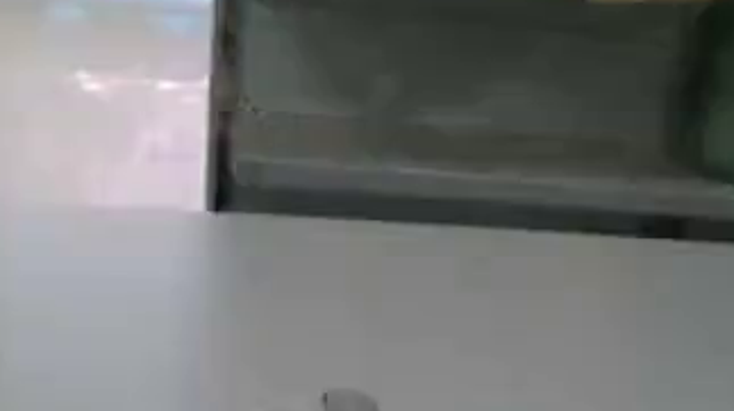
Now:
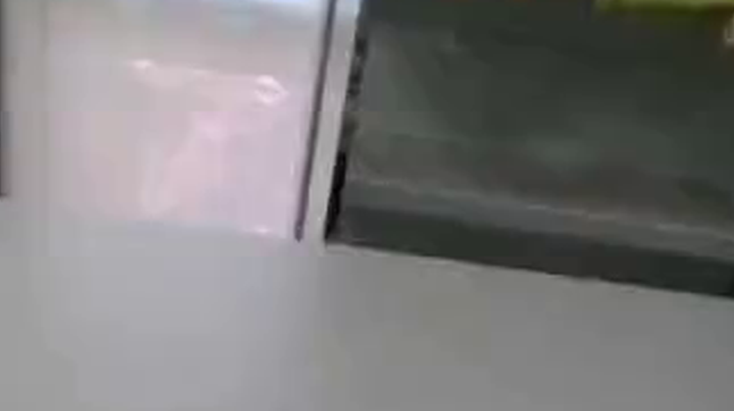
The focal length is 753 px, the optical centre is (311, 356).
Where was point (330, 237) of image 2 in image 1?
[223, 207]
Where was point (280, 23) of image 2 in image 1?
[173, 17]
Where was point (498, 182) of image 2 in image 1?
[393, 152]
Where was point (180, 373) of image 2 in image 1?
out of view
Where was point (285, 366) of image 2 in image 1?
[84, 317]
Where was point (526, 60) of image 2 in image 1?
[416, 32]
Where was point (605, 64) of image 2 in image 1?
[494, 31]
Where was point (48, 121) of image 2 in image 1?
out of view
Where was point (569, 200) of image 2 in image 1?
[462, 164]
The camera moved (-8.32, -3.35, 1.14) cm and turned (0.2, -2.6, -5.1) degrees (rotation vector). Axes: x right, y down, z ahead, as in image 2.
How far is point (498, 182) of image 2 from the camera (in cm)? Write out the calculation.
In image 1: (393, 152)
Lens distortion: small
Without the rotation = (393, 152) rotated by (-0.2, 2.6, 5.1) degrees = (445, 163)
Disparity in x = 445 - 498 = -53 px
Pixels from centre = 445 - 311 = 134 px
Depth = (focal length × move right - pixels from centre × move ahead) / disparity = (753 × (-8.32) - 134 × 1.14) / (-53) = (-6264.96 - 152.76) / (-53) = -6417.72 / (-53) = 121.1 cm
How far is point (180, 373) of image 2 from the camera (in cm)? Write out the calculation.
In image 1: out of view, so can't triangulate
Depth by eye ≈ 35.3 cm
